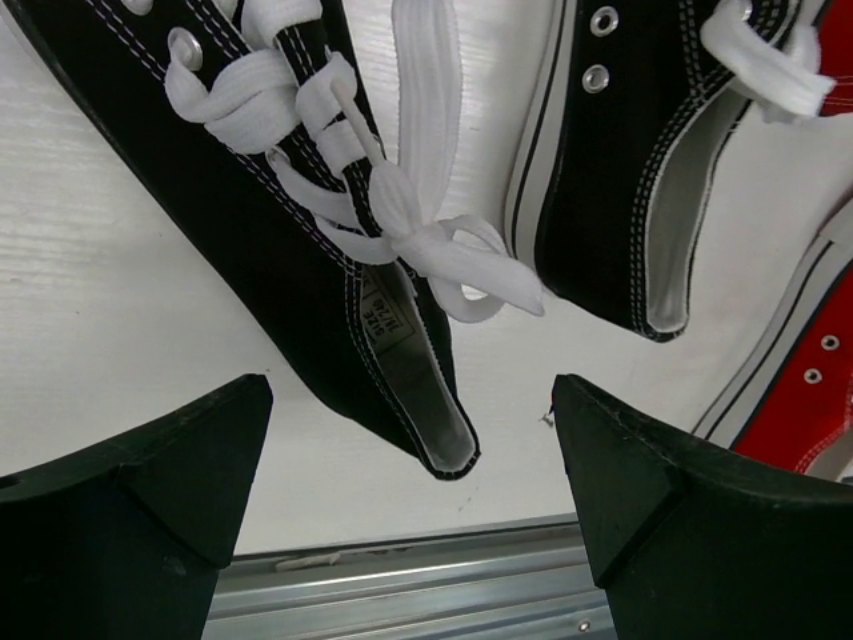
To drag the red shoe near (x=783, y=414) toward the middle of the image, which side of it do you hold, left or right?

left

If the gripper ignored the item closer to the image's top edge, which of the red shoe near (x=783, y=414) or the black shoe near (x=635, y=112) would it pick?

the red shoe

Would lifting the red shoe near (x=783, y=414) straight up in the picture leave it on the right side of the image?

yes

To keep the black shoe near (x=635, y=112) in view, which half of the photo should you cover, the left or right?

left

